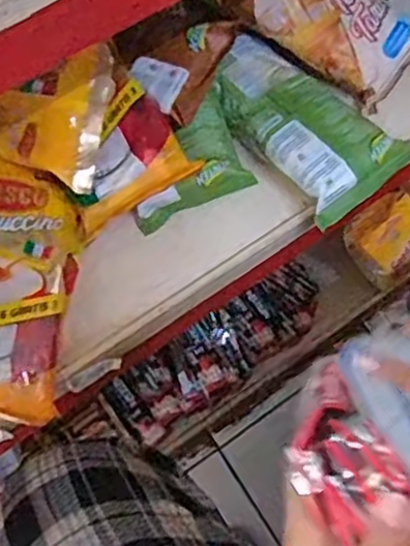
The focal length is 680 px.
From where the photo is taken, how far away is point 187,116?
615 mm

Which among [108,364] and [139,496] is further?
[108,364]

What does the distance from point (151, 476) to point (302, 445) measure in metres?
0.28

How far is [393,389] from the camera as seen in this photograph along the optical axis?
258 millimetres

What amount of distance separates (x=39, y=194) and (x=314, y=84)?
289 mm

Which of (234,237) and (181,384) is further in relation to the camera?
(181,384)

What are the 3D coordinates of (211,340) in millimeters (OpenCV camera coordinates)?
(11, 94, 987)

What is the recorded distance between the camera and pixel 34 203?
25.00 inches

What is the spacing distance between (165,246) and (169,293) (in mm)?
51

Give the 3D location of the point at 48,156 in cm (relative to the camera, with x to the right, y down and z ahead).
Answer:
(-13.4, -10.1, 59.3)

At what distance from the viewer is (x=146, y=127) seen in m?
0.60

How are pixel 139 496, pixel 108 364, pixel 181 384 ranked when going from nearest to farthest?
pixel 139 496, pixel 108 364, pixel 181 384

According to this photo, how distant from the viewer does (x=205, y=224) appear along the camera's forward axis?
682mm

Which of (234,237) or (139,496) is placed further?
(234,237)

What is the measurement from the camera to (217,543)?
0.52m

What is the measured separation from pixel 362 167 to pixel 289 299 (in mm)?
436

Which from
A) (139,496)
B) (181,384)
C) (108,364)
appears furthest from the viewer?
(181,384)

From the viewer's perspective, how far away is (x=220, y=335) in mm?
994

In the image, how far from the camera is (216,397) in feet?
3.21

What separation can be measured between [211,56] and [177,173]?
116mm

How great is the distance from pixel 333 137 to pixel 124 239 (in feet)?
0.76

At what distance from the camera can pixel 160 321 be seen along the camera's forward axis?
0.64 metres

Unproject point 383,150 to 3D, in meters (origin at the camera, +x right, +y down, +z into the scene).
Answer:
(0.170, -0.117, 0.632)
